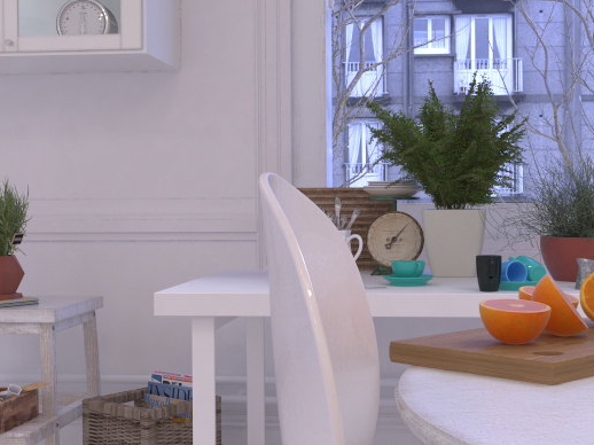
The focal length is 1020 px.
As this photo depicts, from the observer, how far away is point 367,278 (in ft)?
8.51

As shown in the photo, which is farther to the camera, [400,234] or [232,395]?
[232,395]

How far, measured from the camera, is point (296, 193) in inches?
41.1

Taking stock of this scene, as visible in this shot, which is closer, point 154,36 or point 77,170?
point 154,36

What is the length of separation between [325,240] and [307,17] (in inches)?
87.9

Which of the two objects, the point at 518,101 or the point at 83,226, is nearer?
the point at 83,226

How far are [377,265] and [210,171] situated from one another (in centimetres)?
69

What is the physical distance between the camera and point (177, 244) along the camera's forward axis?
3.26m

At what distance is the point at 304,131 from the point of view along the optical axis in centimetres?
323

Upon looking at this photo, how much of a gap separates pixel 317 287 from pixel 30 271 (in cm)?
243

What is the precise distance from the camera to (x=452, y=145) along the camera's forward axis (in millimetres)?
2541

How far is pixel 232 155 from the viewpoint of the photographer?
10.6 ft

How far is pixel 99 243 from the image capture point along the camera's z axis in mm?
3294

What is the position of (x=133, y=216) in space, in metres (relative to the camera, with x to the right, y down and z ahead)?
(-0.52, -0.02, 3.26)

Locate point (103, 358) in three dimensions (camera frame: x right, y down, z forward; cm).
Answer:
(-62, 44, 330)

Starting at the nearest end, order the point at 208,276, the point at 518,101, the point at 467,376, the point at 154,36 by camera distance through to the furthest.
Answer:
the point at 467,376, the point at 208,276, the point at 154,36, the point at 518,101

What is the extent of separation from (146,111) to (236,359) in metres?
0.84

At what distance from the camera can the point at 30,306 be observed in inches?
110

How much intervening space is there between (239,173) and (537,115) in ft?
11.8

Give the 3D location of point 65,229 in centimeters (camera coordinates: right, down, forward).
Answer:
(-74, 2, 328)

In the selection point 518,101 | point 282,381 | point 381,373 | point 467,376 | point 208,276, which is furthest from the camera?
point 518,101

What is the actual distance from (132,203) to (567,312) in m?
2.27

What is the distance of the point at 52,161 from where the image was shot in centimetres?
331
